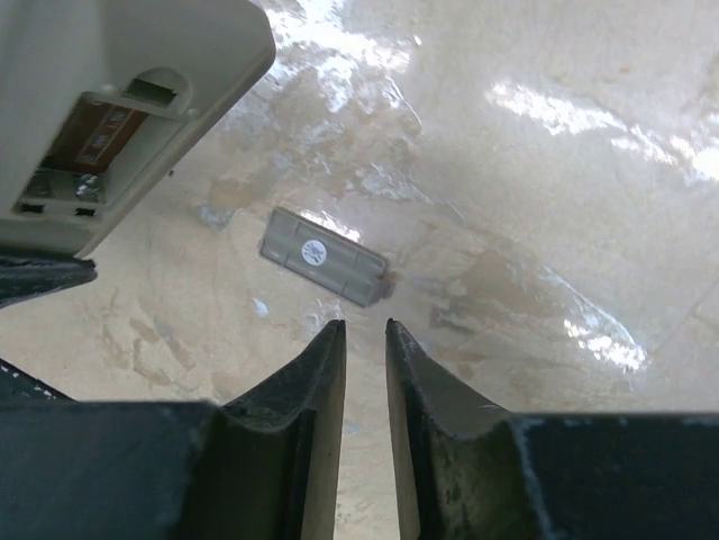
depth at the spot at pixel [227, 397] (cm)	23
nearer to lens (the spot at pixel [132, 480] / the small grey cover @ [324, 257])	spot at pixel [132, 480]
the spot at pixel [460, 421] z-depth (cm)	7
estimated depth of the spot at pixel [364, 338] (cm)	19
lens-to-spot at pixel [654, 309] distance (cm)	16
estimated depth of the spot at pixel [190, 209] (cm)	21
lens-to-spot at pixel [460, 215] distance (cm)	17
